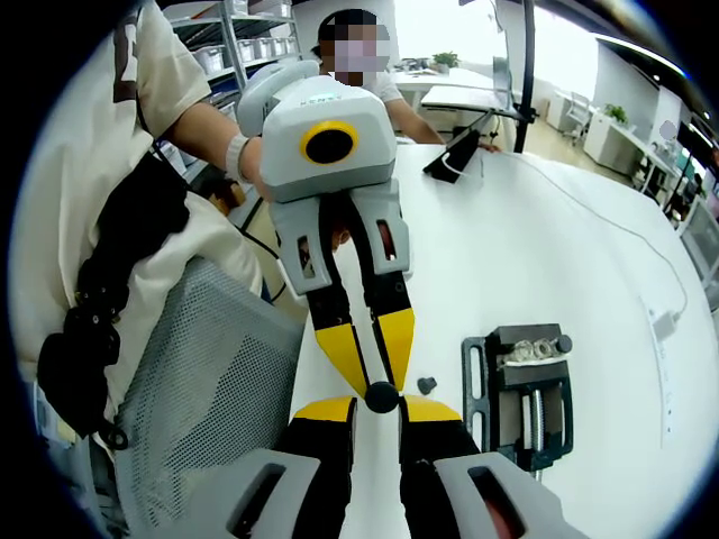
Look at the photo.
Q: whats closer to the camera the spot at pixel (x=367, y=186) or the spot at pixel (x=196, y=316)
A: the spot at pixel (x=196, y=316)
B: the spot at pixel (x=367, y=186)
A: B: the spot at pixel (x=367, y=186)
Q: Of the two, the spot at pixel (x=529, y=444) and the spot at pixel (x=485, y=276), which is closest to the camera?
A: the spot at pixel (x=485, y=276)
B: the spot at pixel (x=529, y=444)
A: B: the spot at pixel (x=529, y=444)
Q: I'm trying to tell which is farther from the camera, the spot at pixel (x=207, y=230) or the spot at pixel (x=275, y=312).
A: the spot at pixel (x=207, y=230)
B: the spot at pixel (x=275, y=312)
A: B: the spot at pixel (x=275, y=312)
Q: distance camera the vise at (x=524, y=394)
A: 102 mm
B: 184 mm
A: B: 184 mm
